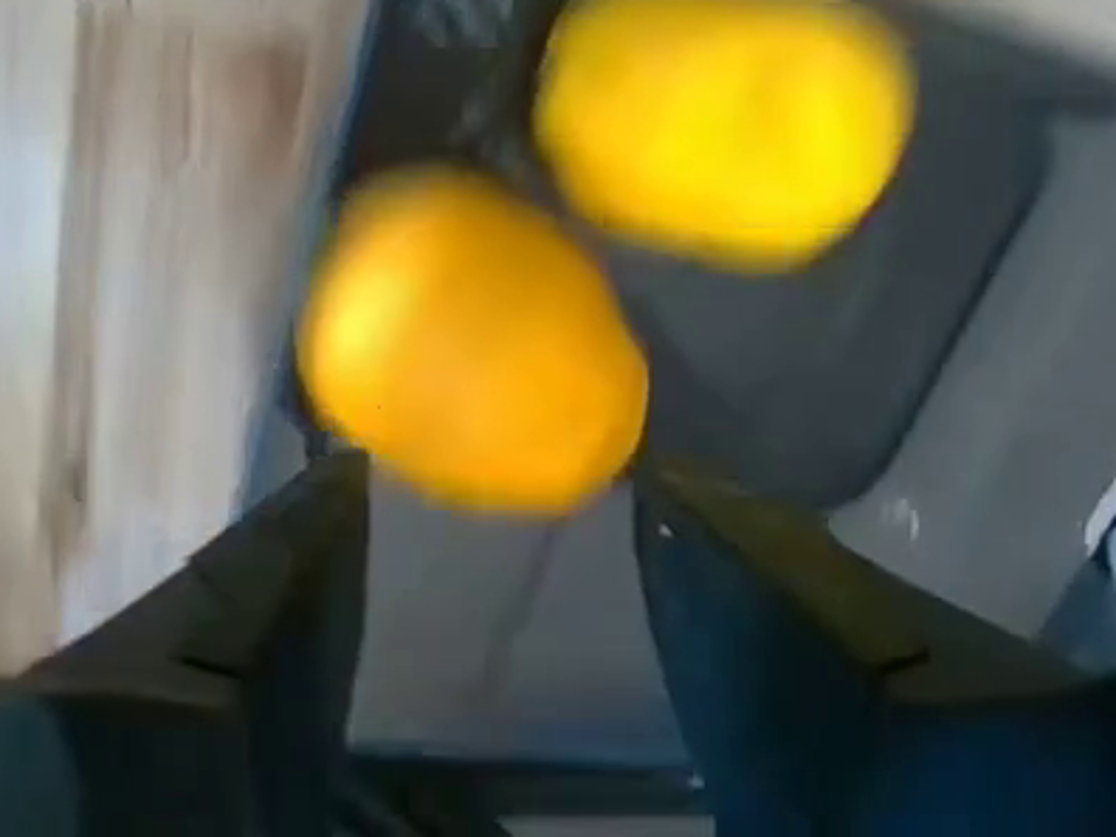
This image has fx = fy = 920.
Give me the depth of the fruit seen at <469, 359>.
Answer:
From the viewpoint of this photo, the fruit seen at <469, 359> is 15.3 centimetres away.
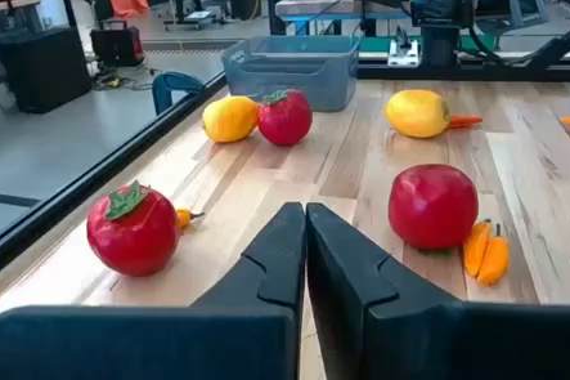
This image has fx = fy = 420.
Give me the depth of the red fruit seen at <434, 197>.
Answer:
From the viewpoint of this photo, the red fruit seen at <434, 197> is 30.4 centimetres away.
